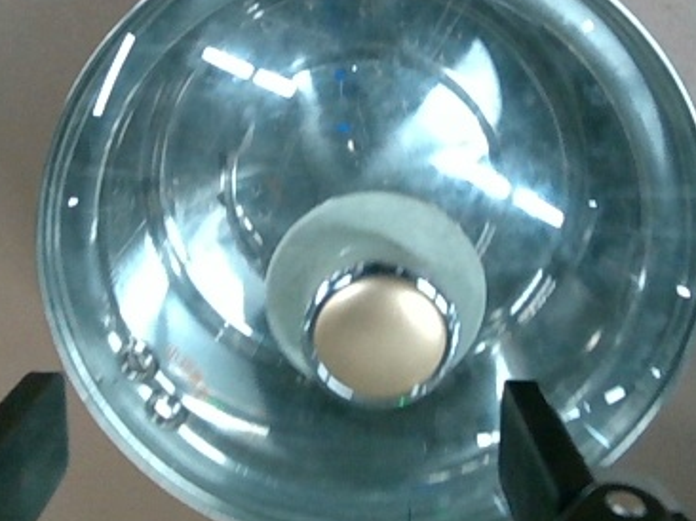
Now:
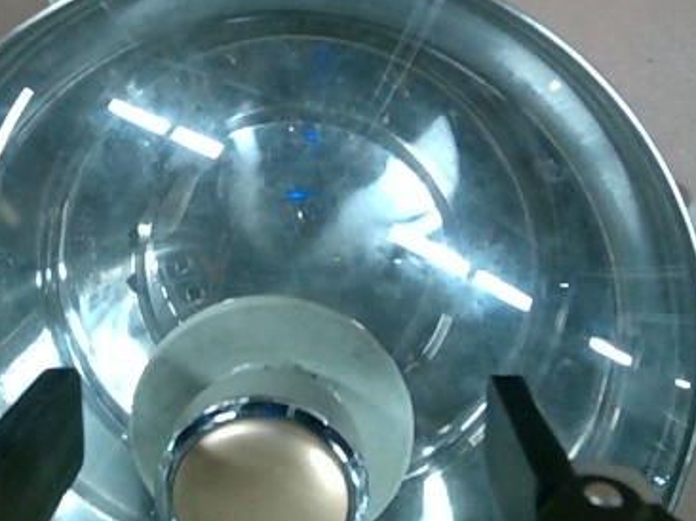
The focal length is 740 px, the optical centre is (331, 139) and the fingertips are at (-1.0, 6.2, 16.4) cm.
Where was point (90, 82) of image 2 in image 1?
[196, 32]
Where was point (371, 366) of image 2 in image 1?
[454, 245]
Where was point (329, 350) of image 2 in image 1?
[423, 233]
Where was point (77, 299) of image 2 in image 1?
[175, 213]
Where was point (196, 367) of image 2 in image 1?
[322, 245]
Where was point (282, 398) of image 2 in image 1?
[392, 261]
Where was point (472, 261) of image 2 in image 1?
[513, 182]
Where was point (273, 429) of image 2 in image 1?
[387, 285]
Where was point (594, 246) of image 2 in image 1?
[621, 166]
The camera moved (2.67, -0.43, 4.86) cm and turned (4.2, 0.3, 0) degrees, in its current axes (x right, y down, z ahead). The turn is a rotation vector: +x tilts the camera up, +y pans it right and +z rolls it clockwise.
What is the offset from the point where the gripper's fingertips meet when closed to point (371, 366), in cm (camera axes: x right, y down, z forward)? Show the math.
In image 1: (454, 245)
Lens distortion: small
Without the rotation = (454, 245) rotated by (-4.2, -0.3, 0) degrees = (452, 301)
Shift in x = 452 - 371 = 81 px
Pixels from centre = 452 - 331 = 121 px
Depth = (focal length * move right - pixels from centre * move ahead) / shift = (740 * 2.67 - 121 * 4.86) / 81 = (1975.8 - 588.06) / 81 = 1387.74 / 81 = 17.1 cm
Right of the camera = (x - centre x) * depth / focal length = (371 - 331) * 17.1 / 740 = 0.9 cm
Down from the camera = (y - centre y) * depth / focal length = (366 - 139) * 17.1 / 740 = 5.2 cm
From the fingertips = (right, down, depth) - fingertips = (0.9, 5.2, 17.1) - (-1.0, 6.2, 16.4) = (1.9, -1.0, 0.7) cm
Between the fingers? maybe
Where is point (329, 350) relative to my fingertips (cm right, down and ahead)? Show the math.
In image 1: (423, 233)
Lens distortion: small
Without the rotation = (423, 233) rotated by (-4.2, -0.3, 0) degrees = (420, 289)
Shift in x = 420 - 329 = 91 px
Pixels from centre = 420 - 331 = 89 px
Depth = (focal length * move right - pixels from centre * move ahead) / shift = (740 * 2.67 - 89 * 4.86) / 91 = (1975.8 - 432.54) / 91 = 1543.26 / 91 = 17.0 cm
Right of the camera = (x - centre x) * depth / focal length = (329 - 331) * 17.0 / 740 = 0.0 cm
Down from the camera = (y - centre y) * depth / focal length = (350 - 139) * 17.0 / 740 = 4.8 cm
From the fingertips = (right, down, depth) - fingertips = (0.0, 4.8, 17.0) - (-1.0, 6.2, 16.4) = (1.0, -1.4, 0.6) cm
Between the fingers? maybe
